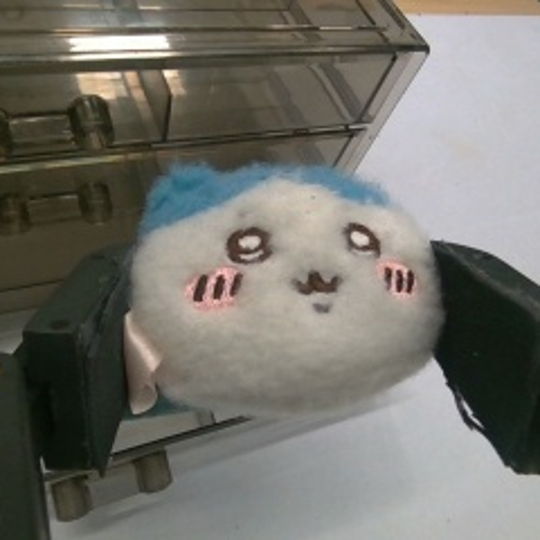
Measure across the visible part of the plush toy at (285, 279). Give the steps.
Physical span ≈ 4.1 cm
Edge pixels: (281, 416), (289, 168)
Span in pixels = sqrt((289 - 281)^2 + (416 - 168)^2) = 248 px
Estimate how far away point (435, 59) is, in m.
0.354
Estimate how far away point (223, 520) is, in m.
0.166
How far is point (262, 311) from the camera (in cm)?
7.1
